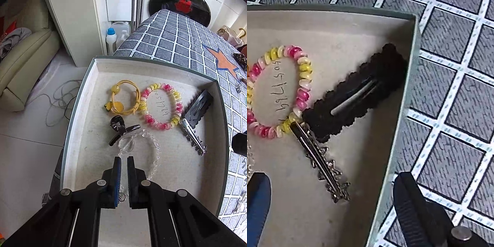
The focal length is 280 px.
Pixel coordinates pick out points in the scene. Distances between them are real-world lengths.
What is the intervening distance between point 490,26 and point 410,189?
0.146 meters

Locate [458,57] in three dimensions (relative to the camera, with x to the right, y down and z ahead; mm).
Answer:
(63, -46, 190)

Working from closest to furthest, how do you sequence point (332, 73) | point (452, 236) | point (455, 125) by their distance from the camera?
1. point (452, 236)
2. point (455, 125)
3. point (332, 73)

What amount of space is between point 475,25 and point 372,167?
126mm

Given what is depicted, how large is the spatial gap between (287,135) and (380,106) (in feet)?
0.237

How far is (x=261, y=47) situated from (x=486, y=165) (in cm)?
20.0

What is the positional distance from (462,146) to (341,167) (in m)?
0.083

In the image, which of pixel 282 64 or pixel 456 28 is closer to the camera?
pixel 456 28

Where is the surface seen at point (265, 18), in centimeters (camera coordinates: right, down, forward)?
(-8.5, -8.7, 21.0)

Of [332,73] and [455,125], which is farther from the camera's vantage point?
[332,73]

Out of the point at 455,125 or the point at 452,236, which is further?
the point at 455,125

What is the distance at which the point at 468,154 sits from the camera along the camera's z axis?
0.587 ft

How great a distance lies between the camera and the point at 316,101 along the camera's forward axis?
0.196 meters

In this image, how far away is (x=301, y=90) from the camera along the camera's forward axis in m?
0.197

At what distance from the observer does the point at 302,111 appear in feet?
0.651

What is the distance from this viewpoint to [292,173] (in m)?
0.198

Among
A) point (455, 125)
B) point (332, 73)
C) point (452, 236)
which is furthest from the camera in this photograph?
point (332, 73)

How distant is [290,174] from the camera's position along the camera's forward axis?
0.650 ft

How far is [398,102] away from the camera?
190 millimetres

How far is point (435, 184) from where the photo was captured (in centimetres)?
18.0

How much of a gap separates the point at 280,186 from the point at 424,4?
176mm

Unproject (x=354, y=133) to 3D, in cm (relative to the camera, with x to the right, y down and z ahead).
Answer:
(-1.1, 0.7, 19.3)

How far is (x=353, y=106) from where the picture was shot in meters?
0.192
